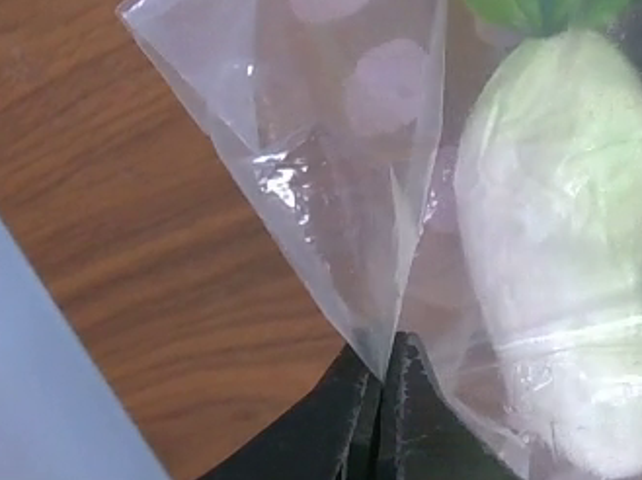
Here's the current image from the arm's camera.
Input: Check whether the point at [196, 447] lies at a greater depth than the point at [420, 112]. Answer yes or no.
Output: Yes
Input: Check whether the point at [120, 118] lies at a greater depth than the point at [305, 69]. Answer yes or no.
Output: Yes
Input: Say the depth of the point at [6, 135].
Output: Roughly 27.5 cm
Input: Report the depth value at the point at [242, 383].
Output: Roughly 29.1 cm
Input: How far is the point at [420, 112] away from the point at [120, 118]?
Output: Roughly 10.4 cm
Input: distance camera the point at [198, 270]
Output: Roughly 27.5 cm
